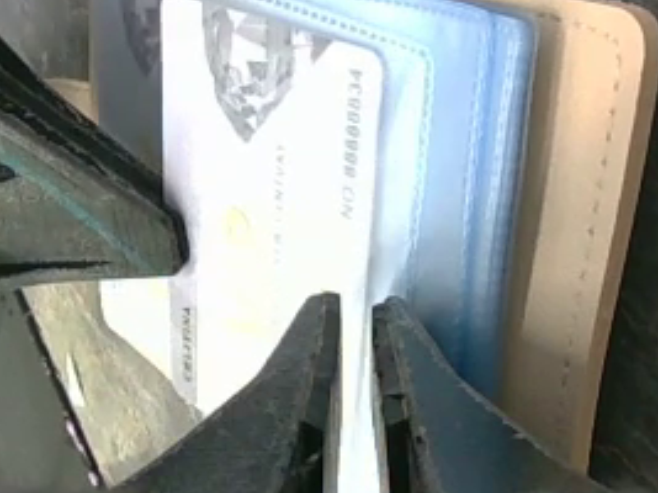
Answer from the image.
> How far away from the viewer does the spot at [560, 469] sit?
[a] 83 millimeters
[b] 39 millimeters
[a]
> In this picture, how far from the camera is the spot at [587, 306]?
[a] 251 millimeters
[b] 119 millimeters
[b]
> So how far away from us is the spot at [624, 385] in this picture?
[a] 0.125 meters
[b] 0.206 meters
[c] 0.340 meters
[a]
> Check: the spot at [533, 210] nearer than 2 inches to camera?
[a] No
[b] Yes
[a]
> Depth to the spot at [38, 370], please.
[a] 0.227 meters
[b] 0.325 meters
[b]
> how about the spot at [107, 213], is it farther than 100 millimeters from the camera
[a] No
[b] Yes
[b]
